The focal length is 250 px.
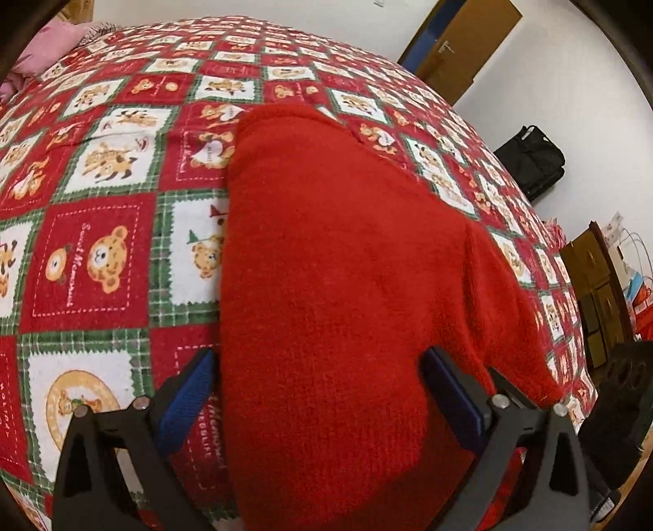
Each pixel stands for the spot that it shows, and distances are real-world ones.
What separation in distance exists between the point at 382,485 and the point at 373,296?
80 millimetres

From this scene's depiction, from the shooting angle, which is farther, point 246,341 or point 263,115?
point 263,115

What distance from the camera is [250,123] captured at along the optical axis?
14.3 centimetres

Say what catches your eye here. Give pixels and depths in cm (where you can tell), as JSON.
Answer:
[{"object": "red knitted garment", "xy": [335, 261], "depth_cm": 10.1}, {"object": "teddy-bear bedspread", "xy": [94, 253]}]

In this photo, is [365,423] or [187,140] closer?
[365,423]

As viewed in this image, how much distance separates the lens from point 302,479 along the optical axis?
6.7 centimetres

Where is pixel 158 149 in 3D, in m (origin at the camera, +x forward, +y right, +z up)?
(0.155, -0.133, 0.107)

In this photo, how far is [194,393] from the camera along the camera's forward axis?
82 mm

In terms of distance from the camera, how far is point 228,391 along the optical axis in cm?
8.8

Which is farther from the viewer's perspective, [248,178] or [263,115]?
[263,115]

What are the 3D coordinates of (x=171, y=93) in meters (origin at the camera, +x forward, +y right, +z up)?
(0.196, -0.175, 0.219)

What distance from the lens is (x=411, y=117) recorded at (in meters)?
0.365

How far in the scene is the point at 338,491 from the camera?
6.5 cm

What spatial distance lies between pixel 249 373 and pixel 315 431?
0.032m

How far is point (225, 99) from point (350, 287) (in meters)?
0.268

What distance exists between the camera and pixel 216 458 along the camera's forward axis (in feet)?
0.286

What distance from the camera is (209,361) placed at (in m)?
0.098

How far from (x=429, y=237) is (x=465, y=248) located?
0.028 meters
